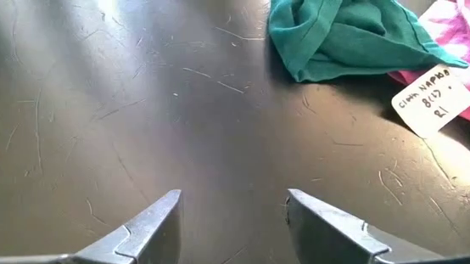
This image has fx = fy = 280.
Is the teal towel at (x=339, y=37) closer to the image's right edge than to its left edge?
yes
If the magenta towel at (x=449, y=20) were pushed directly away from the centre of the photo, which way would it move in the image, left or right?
right
